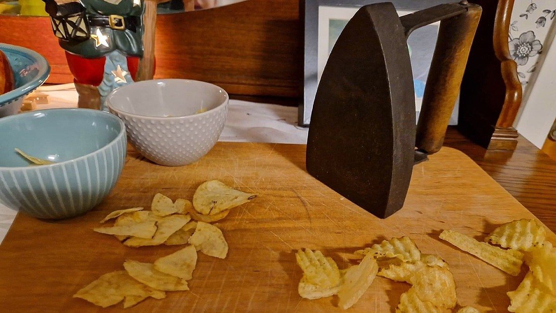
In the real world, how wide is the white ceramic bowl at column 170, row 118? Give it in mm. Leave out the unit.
117
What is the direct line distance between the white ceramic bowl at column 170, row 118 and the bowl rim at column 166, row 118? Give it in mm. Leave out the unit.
5
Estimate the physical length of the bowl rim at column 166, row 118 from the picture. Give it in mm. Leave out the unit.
121
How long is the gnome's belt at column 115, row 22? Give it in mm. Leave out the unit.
55
